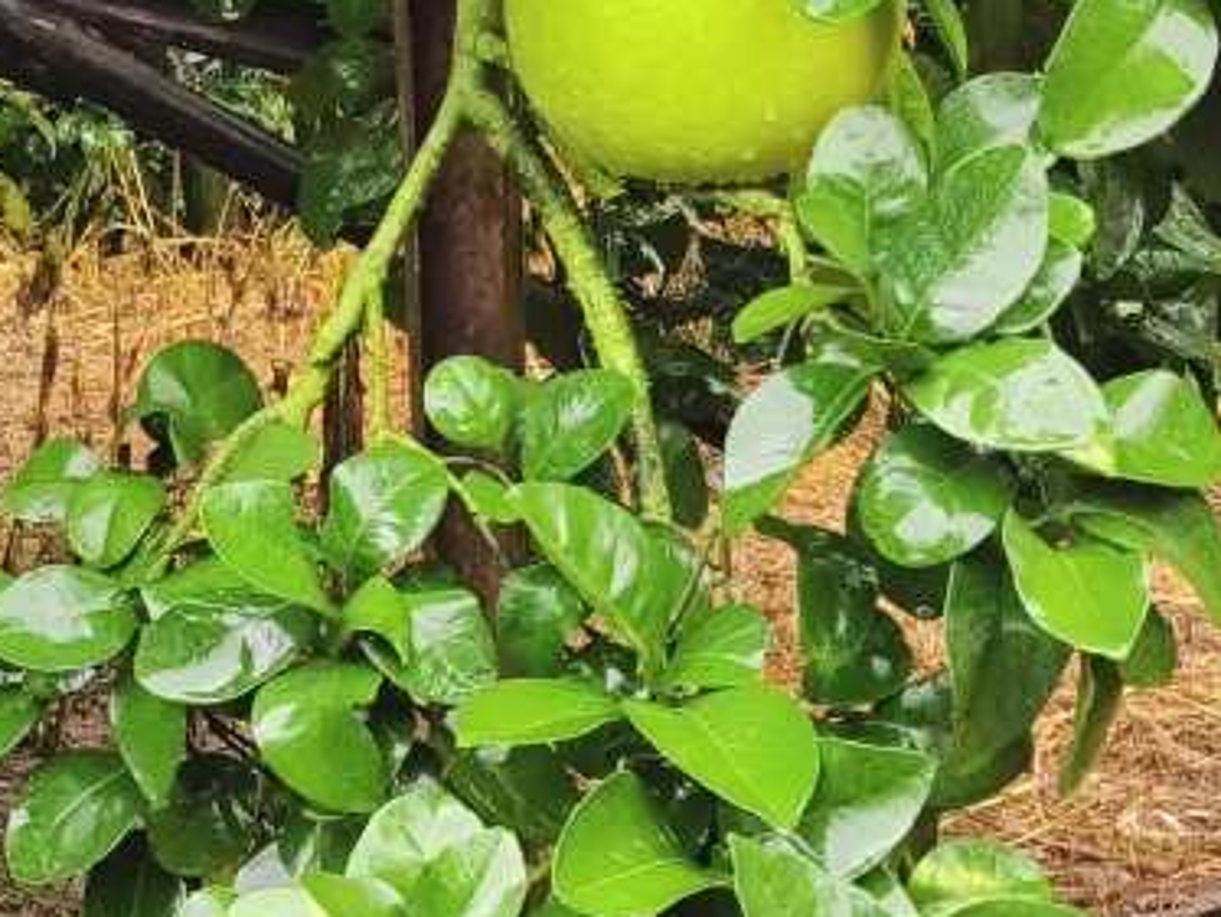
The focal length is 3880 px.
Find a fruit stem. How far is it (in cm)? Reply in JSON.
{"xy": [586, 292], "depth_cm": 165.3}
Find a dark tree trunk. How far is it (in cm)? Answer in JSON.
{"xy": [458, 239], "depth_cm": 192.7}
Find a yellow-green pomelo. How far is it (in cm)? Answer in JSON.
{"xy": [674, 14], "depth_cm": 157.4}
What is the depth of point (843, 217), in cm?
150.2
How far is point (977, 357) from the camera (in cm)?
144.1
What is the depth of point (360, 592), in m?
1.517
